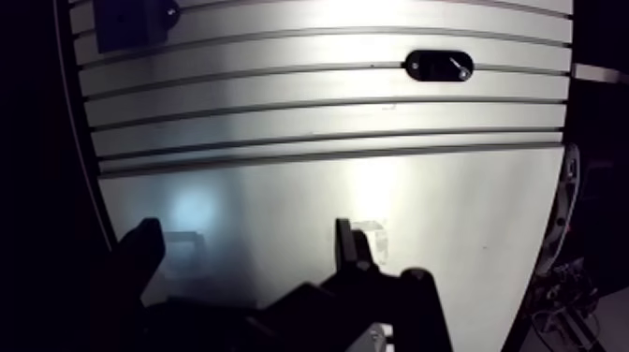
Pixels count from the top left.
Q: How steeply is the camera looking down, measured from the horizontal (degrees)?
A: 69
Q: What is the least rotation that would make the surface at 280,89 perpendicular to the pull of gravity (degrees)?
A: 0
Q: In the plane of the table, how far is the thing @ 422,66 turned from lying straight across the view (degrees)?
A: 3
